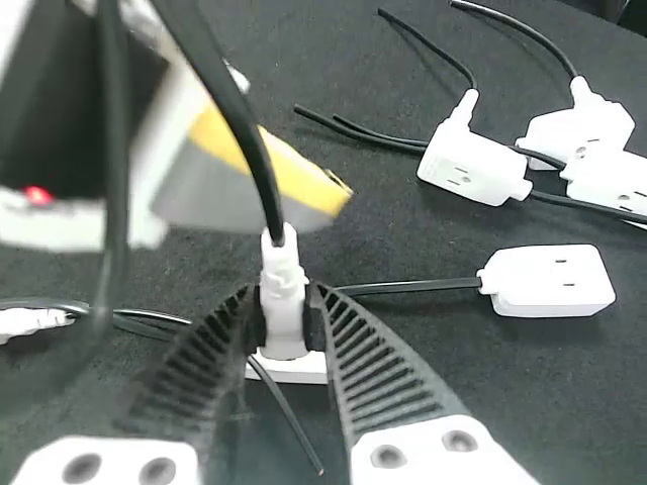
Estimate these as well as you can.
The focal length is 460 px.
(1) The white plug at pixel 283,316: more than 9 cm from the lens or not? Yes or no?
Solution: yes
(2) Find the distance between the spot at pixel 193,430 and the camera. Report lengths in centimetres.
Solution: ~8.1 cm
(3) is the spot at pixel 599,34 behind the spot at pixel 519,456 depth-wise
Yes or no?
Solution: yes
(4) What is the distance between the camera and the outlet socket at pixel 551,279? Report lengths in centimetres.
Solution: ~20.4 cm
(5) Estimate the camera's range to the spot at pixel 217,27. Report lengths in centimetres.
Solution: ~32.0 cm
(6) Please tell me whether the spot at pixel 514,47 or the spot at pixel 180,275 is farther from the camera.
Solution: the spot at pixel 514,47
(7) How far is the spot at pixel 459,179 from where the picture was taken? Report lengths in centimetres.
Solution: ~24.2 cm
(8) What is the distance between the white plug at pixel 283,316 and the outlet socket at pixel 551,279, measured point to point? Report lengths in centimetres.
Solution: ~13.9 cm
